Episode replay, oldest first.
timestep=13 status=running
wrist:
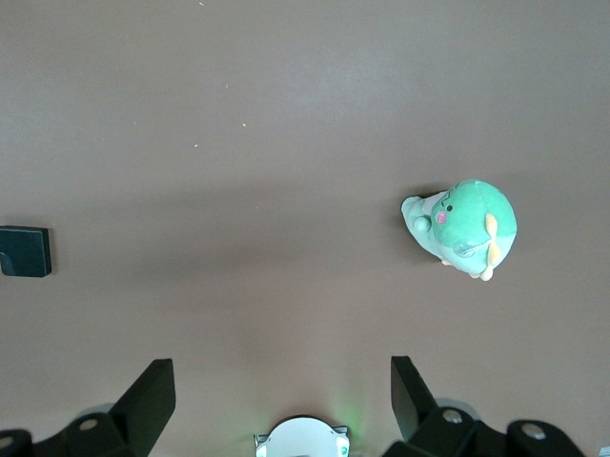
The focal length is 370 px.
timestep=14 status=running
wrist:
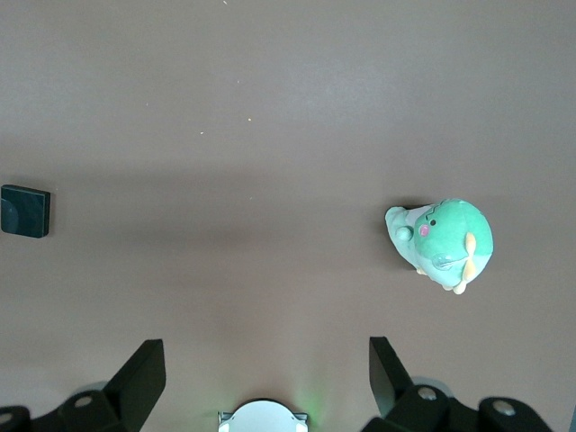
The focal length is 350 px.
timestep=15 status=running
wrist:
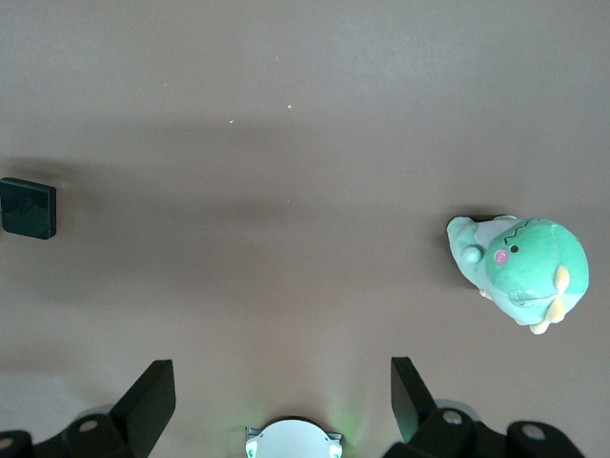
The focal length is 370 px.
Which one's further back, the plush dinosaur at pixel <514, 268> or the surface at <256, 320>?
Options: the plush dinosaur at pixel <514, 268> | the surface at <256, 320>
the surface at <256, 320>

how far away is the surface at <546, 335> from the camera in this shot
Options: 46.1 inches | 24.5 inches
24.5 inches

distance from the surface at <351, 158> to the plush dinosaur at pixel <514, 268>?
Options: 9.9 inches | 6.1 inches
9.9 inches

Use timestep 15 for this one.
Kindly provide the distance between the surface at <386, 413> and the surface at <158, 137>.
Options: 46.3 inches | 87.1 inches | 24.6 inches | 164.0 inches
24.6 inches

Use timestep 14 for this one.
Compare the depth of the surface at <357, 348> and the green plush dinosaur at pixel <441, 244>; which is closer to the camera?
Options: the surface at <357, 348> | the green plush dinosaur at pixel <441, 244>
the green plush dinosaur at pixel <441, 244>

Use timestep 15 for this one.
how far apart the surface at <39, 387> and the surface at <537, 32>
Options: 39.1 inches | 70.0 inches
39.1 inches

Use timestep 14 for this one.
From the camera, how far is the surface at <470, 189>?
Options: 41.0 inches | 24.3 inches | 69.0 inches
24.3 inches

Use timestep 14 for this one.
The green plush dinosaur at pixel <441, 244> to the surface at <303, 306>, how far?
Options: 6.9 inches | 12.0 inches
12.0 inches

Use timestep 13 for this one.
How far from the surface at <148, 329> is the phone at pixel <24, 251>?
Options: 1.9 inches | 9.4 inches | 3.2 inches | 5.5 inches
9.4 inches

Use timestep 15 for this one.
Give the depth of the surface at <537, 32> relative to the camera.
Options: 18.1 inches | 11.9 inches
18.1 inches

